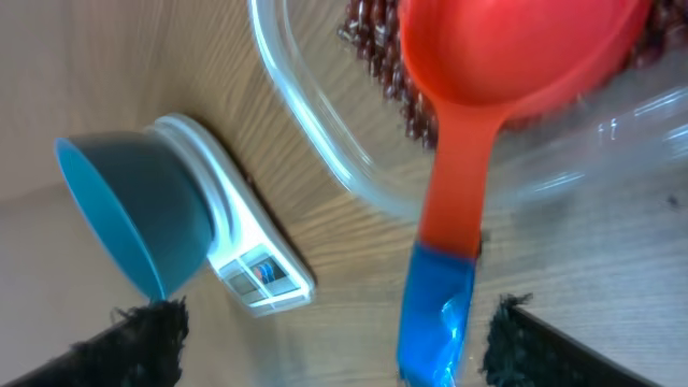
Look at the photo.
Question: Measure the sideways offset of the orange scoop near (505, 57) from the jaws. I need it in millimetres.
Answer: I need to move sideways to line up with the orange scoop near (505, 57), and the move is 51 mm right.

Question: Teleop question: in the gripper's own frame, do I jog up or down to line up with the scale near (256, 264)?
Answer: For pointing at the scale near (256, 264), the required vertical shift in the end effector's frame is down.

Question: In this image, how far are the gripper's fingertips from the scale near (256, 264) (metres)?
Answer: The distance separating the scale near (256, 264) from the fingertips is 0.264 m.

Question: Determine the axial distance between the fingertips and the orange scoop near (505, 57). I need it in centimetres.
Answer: The remaining forward travel before the fingers are even with the orange scoop near (505, 57) is 4.5 cm.

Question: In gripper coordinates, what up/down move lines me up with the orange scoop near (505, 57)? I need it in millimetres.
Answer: The gripper's vertical error to the orange scoop near (505, 57), expressed in its own frame, is 64 mm up.

